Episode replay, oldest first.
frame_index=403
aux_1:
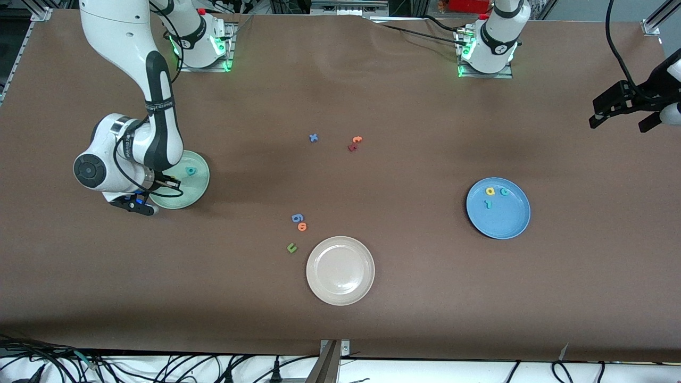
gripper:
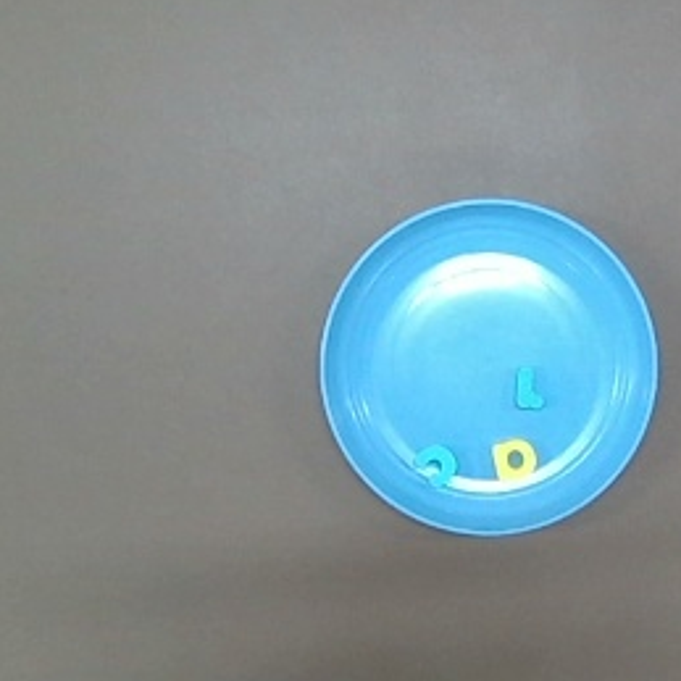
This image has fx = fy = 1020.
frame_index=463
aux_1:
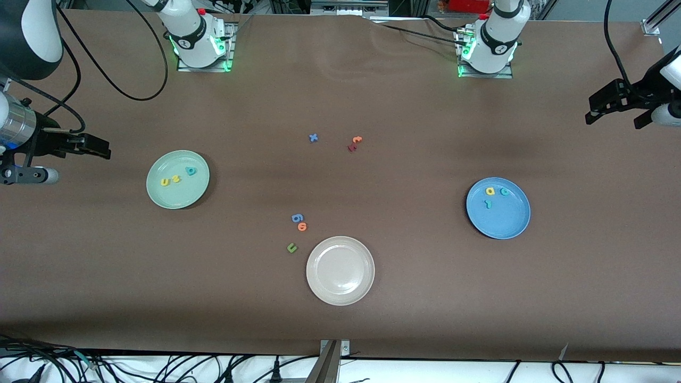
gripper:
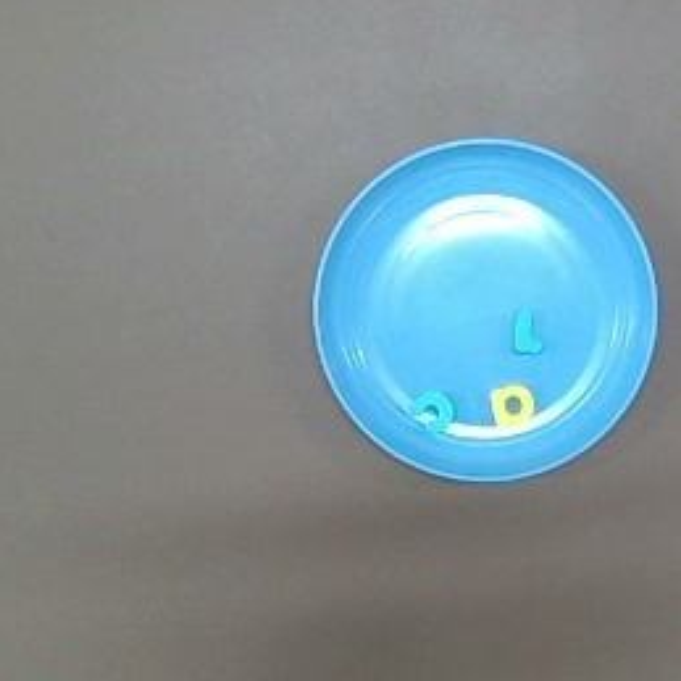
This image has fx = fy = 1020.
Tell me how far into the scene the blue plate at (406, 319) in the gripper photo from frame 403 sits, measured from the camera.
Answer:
60.7 cm
